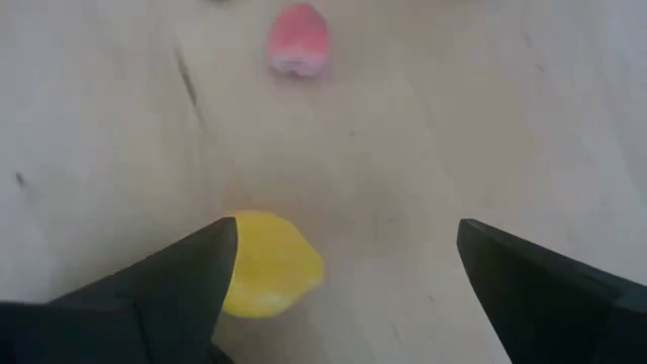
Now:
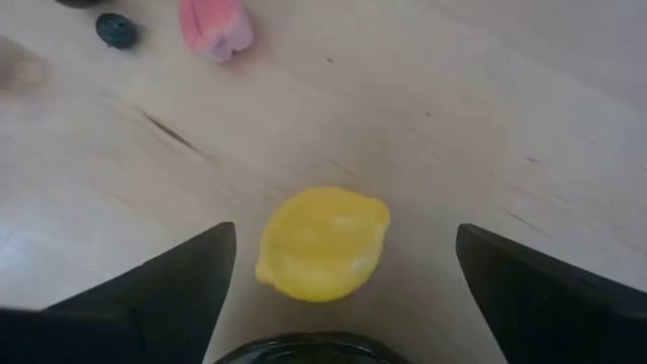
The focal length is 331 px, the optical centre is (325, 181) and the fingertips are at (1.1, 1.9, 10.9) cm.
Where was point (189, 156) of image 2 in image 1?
[188, 115]
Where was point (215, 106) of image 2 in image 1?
[245, 96]
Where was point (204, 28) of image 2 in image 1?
[291, 44]
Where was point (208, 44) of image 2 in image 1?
[285, 56]
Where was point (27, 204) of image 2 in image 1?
out of view
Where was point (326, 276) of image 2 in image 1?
[248, 295]
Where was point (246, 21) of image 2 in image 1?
[323, 61]
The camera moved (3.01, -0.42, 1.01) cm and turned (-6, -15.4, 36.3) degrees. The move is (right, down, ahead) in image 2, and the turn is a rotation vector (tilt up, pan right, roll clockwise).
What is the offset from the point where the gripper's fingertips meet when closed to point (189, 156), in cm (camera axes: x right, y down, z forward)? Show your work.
Match in image 1: (188, 115)
Lens distortion: small
Corrected for the turn = (188, 115) rotated by (6, 15.4, -36.3) degrees = (256, 149)
Disparity in x = 256 − 189 = 67 px
Pixels from centre = 256 − 325 = -69 px
Depth = (focal length × move right − pixels from centre × move ahead) ÷ disparity = (331 × 3.01 − (-69) × 1.01) ÷ 67 = (996.31 − (-69.69)) ÷ 67 = 1066 ÷ 67 = 15.9 cm
Right of the camera = (x − centre x) × depth ÷ focal length = (189 − 325) × 15.9 ÷ 331 = -6.5 cm
Down from the camera = (y − centre y) × depth ÷ focal length = (156 − 181) × 15.9 ÷ 331 = -1.2 cm
From the fingertips = (right, down, depth) − fingertips = (-6.5, -1.2, 15.9) − (1.1, 1.9, 10.9) = (-7.6, -3.1, 5.0) cm
Between the fingers? no
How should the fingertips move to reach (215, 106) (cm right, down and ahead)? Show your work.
Match in image 1: (245, 96)
Lens distortion: small
Corrected for the turn = (245, 96) rotated by (6, 15.4, -36.3) degrees = (285, 101)
Disparity in x = 285 − 215 = 70 px
Pixels from centre = 285 − 325 = -40 px
Depth = (focal length × move right − pixels from centre × move ahead) ÷ disparity = (331 × 3.01 − (-40) × 1.01) ÷ 70 = (996.31 − (-40.4)) ÷ 70 = 1036.71 ÷ 70 = 14.8 cm
Right of the camera = (x − centre x) × depth ÷ focal length = (215 − 325) × 14.8 ÷ 331 = -4.9 cm
Down from the camera = (y − centre y) × depth ÷ focal length = (106 − 181) × 14.8 ÷ 331 = -3.4 cm
From the fingertips = (right, down, depth) − fingertips = (-4.9, -3.4, 14.8) − (1.1, 1.9, 10.9) = (-6.0, -5.3, 3.9) cm
Between the fingers? no
